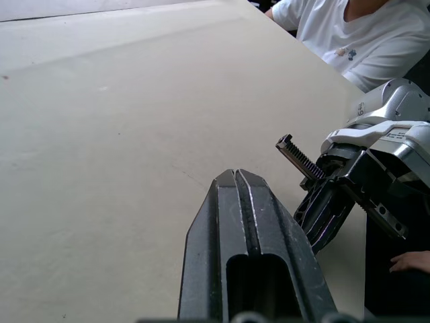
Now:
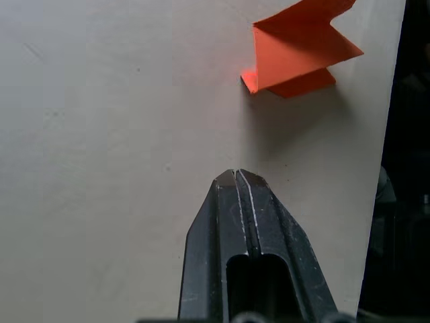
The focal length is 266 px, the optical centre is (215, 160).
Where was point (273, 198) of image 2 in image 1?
on the gripper
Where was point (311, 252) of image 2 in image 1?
on the gripper
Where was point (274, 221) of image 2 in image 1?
on the gripper
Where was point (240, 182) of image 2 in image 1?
on the gripper
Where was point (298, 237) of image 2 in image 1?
on the gripper
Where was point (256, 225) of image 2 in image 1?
on the gripper
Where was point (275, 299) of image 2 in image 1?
on the gripper
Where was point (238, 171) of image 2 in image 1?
on the gripper
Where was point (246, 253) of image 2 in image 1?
on the gripper
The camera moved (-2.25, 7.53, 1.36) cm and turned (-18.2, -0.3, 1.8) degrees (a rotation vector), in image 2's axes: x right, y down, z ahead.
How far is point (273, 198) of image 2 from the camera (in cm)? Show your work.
Same point in image 1: it moves with the camera, so can't triangulate
Depth by eye ≈ 7.3 cm
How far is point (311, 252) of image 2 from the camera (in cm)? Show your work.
Same point in image 1: it moves with the camera, so can't triangulate
Depth by eye ≈ 6.2 cm
